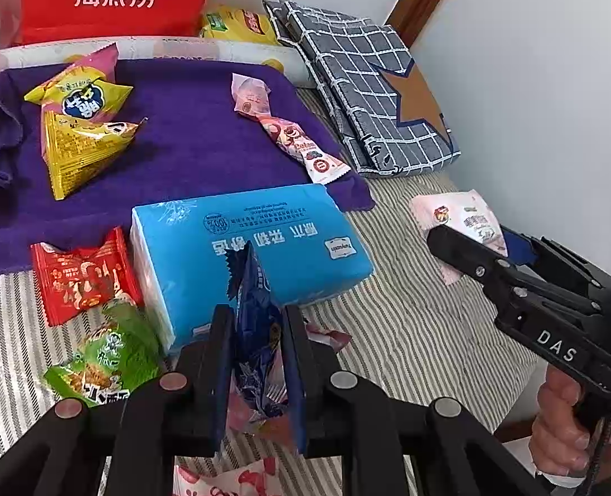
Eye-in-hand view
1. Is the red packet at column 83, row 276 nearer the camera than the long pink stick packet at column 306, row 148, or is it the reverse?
red packet
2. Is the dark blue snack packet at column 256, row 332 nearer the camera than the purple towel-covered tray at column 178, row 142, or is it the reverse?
dark blue snack packet
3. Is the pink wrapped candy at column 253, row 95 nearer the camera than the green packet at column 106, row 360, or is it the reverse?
green packet
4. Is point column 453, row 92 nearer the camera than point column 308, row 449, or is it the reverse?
point column 308, row 449
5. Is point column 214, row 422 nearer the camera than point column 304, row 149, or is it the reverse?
point column 214, row 422
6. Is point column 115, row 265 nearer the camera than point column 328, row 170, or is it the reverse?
point column 115, row 265
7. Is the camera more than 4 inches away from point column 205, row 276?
yes
